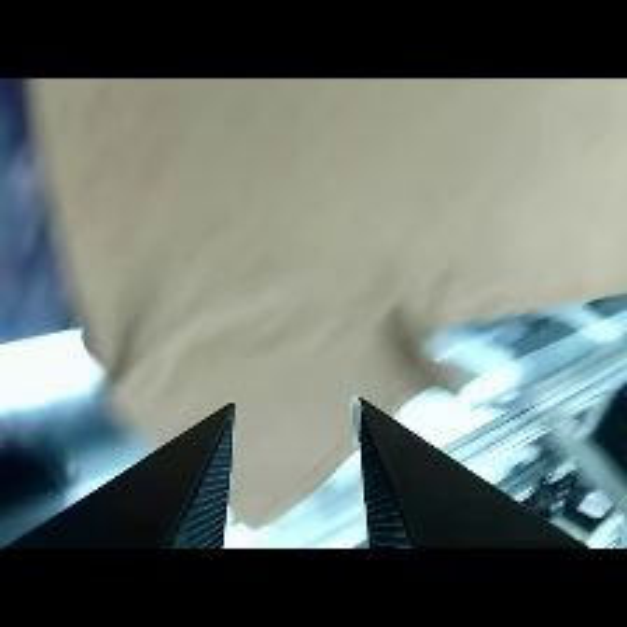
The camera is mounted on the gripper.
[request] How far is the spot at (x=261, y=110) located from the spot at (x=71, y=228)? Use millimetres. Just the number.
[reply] 78
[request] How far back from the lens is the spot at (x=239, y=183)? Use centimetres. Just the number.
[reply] 25.1
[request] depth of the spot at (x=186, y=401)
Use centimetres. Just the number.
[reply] 30.7
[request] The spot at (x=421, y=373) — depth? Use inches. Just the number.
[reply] 17.4
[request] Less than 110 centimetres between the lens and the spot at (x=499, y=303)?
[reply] Yep
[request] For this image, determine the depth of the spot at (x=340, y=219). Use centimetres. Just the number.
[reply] 29.9
